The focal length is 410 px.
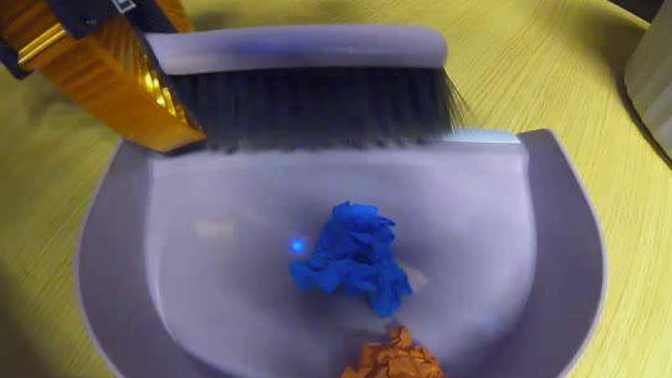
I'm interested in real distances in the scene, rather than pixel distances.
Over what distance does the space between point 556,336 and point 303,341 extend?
9.6cm

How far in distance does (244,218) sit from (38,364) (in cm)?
14.1

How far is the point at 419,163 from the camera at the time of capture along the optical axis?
17.9cm

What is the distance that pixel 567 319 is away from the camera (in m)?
0.116

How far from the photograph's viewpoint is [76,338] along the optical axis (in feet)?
0.497

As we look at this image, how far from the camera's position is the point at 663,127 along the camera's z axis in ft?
0.667

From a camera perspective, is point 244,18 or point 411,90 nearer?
point 411,90

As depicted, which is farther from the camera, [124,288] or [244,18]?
[244,18]

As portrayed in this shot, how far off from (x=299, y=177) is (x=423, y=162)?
56 mm

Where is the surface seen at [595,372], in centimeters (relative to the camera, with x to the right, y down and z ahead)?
(12.1, 9.1, 13.9)

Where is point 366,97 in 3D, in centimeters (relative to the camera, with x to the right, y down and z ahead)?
(1.3, -4.6, 17.0)

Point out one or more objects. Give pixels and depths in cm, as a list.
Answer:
- orange paper wad (392, 372): 13.2 cm
- dustpan (548, 297): 13.5 cm
- broom (310, 78): 16.7 cm
- blue paper wad (351, 257): 16.1 cm

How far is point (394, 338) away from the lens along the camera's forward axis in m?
0.142

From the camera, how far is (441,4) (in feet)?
0.983

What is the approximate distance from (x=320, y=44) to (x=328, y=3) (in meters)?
0.184

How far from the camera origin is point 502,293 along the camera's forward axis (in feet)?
0.491

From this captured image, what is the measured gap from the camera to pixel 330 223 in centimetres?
16.8

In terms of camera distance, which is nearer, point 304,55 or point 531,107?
point 304,55
